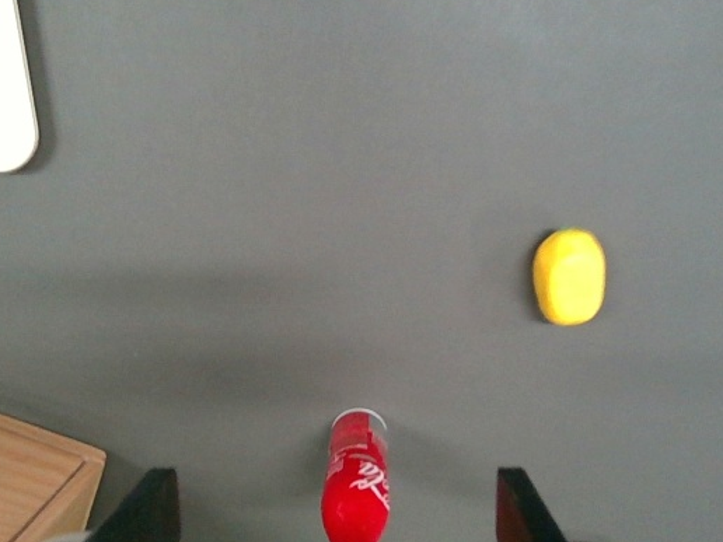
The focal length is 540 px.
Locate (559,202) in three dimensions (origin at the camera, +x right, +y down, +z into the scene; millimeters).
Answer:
(166, -57, 452)

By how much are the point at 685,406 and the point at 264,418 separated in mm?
400

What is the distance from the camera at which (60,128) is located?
0.437m

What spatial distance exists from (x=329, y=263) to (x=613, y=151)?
0.823 feet

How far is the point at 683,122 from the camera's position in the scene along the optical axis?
43.5cm

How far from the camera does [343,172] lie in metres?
0.446

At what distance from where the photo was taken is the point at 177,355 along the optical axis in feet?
1.600

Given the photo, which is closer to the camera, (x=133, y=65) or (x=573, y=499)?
(x=133, y=65)

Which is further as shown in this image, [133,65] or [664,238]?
[664,238]

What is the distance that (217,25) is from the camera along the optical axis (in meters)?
0.417

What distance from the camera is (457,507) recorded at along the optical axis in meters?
0.530

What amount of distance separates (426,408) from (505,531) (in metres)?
0.381

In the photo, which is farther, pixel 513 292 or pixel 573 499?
pixel 573 499

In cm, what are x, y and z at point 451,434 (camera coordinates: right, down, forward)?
(8.6, 15.7, 50.9)

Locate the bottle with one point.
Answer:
(356, 502)

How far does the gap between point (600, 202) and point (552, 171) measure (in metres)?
0.050

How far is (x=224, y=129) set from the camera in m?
0.437

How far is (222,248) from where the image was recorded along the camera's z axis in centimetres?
46.2
